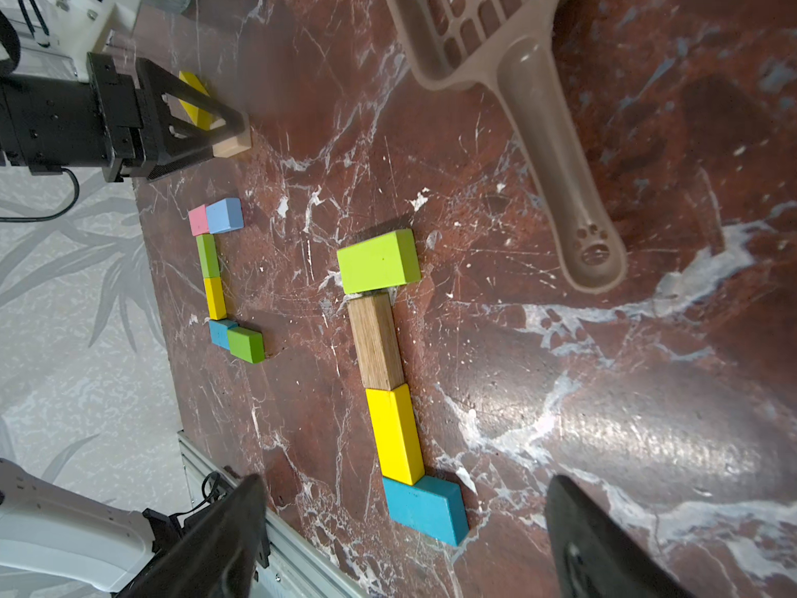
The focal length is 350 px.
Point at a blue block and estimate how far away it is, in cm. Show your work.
Position in the image: (423, 506)
Endpoints: (384, 487), (466, 519)
Size in pixels = √((466 - 384)² + (519 - 487)²) = 88 px
Physical size ≈ 6.1 cm
Distance = focal length × physical size / size in pixels = 350 × 6.1 / 88 = 24.3 cm
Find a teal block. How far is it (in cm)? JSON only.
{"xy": [217, 326], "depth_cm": 43.1}
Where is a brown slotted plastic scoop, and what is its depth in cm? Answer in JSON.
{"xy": [475, 28], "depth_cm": 16.5}
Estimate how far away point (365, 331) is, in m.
0.24
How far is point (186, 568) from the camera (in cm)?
6.4
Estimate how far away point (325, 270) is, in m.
0.28
